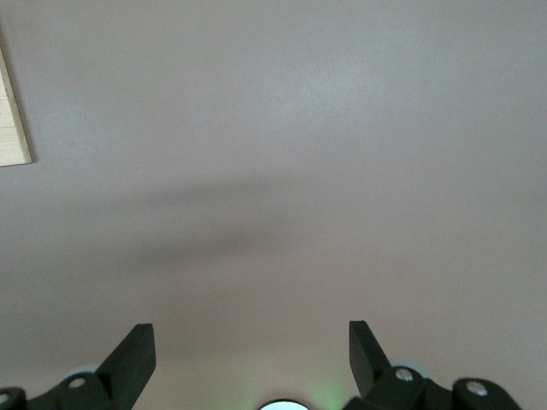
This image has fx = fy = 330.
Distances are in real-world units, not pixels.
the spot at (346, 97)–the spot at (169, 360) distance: 61.1 centimeters.
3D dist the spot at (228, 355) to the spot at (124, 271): 26.7 centimeters.
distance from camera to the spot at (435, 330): 65.3 centimeters.
